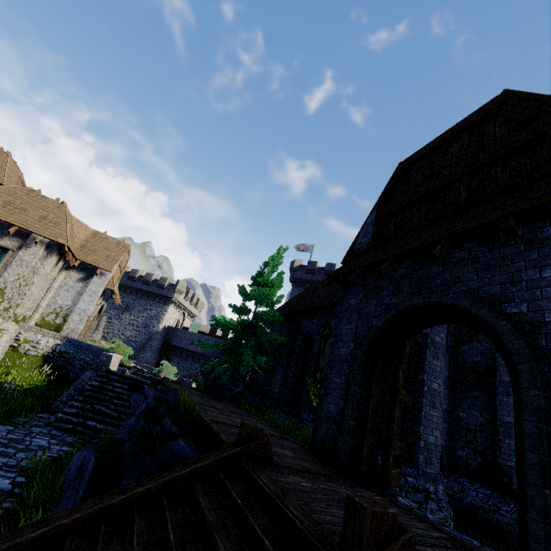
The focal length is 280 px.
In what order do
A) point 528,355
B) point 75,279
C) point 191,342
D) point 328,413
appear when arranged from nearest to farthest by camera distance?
point 528,355 → point 328,413 → point 75,279 → point 191,342

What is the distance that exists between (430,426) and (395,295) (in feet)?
14.3

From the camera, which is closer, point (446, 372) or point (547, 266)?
point (547, 266)

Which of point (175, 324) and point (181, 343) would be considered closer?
point (181, 343)

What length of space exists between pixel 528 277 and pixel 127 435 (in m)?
9.01

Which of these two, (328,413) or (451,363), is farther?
(451,363)

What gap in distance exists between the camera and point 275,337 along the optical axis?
49.7 ft

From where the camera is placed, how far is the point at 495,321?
14.6 ft

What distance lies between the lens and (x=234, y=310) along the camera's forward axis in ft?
54.6

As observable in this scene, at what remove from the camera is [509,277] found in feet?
15.7

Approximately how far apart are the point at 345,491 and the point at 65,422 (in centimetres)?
1008

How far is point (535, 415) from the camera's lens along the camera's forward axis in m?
3.58

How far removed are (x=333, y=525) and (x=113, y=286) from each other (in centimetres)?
2327

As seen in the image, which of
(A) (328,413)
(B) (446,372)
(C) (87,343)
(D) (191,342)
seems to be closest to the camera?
(A) (328,413)

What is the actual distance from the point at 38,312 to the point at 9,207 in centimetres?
718

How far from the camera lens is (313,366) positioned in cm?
1383

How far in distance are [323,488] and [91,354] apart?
16951 millimetres

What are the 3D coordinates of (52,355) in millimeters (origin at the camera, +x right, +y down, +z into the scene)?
(-13773, 4963, 16984)

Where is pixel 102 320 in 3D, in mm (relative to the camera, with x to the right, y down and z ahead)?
(-25807, 6757, 41188)

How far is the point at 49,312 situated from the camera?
64.4ft

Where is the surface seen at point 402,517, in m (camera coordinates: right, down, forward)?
(2.00, 3.81, 4.33)

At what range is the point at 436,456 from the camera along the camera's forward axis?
7902mm
